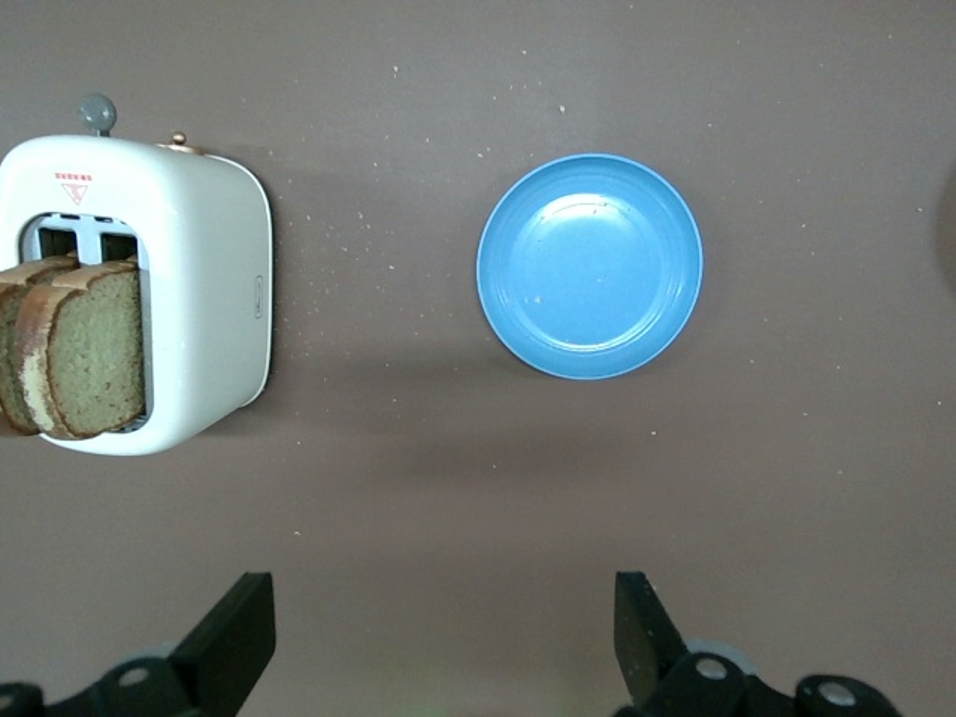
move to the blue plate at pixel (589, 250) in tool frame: Right: 10.6 centimeters / up: 13.4 centimeters / forward: 37.3 centimeters
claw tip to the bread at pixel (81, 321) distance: 30.9 centimeters
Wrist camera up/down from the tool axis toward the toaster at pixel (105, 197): Up
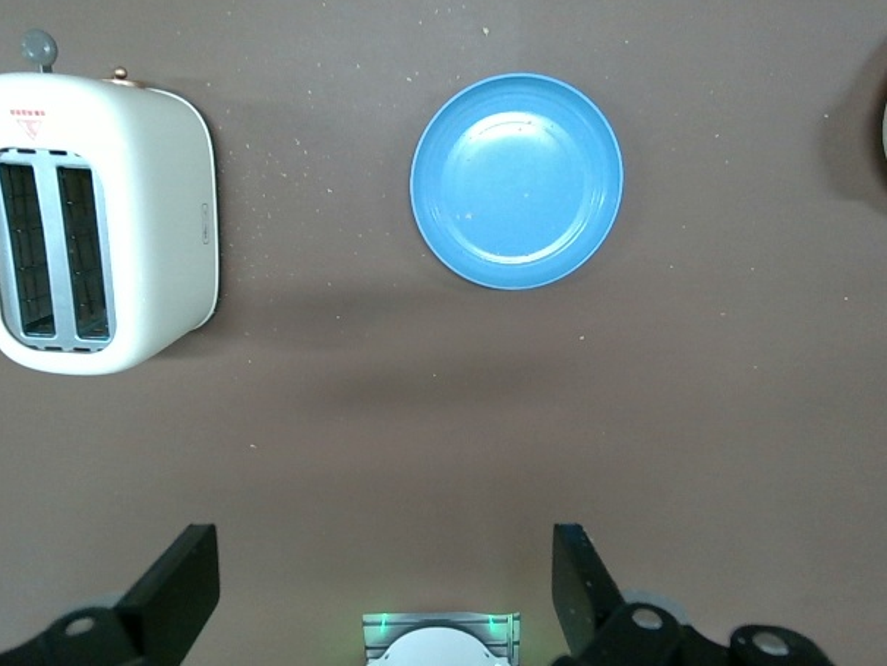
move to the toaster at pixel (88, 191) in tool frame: Left: 25.2 centimeters / up: 13.9 centimeters / forward: 28.9 centimeters
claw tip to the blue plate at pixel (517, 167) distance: 44.4 centimeters
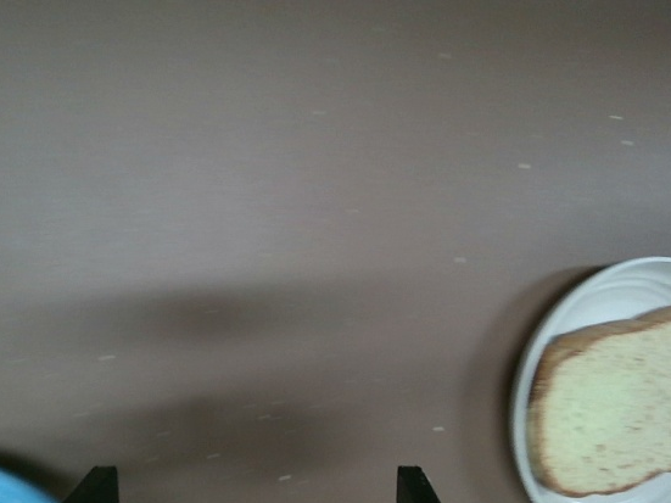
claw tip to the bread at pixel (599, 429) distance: 26.4 centimeters
